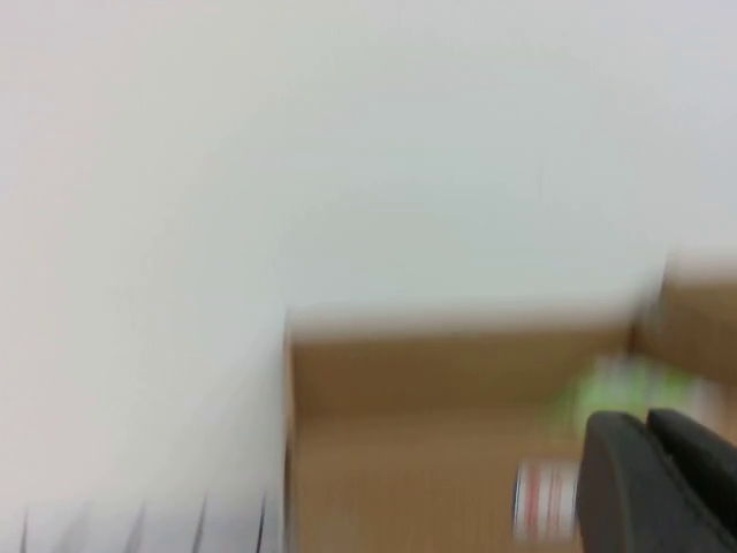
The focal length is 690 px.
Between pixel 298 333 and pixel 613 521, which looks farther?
pixel 298 333

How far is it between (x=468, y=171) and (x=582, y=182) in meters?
0.10

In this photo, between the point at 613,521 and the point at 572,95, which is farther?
the point at 572,95

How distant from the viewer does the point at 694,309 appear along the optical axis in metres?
0.54

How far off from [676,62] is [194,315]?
44.6cm

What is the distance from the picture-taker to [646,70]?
57.0cm

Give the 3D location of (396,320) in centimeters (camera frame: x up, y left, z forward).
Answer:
(-3.0, -2.8, 60.1)

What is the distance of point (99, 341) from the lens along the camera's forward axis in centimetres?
57.5

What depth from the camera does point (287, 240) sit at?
57.3 centimetres

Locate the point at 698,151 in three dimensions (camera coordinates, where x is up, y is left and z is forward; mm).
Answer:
(114, -283, 594)

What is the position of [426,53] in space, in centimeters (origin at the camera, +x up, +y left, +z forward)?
(18.2, -4.9, 54.6)

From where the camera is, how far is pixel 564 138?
1.893 ft

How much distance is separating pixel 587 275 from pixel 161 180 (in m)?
0.37

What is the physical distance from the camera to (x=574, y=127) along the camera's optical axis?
0.57m

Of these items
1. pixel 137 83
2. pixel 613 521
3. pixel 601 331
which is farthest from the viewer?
pixel 601 331

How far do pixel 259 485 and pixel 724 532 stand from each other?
0.57 metres

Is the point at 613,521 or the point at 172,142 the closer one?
the point at 613,521

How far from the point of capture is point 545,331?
0.60 meters

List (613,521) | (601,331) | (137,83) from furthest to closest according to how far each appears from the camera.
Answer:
(601,331)
(137,83)
(613,521)

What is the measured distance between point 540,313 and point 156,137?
35.0cm

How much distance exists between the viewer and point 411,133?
56.2 cm

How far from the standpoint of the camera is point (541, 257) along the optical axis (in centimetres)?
60.1

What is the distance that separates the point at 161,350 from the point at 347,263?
0.17 metres
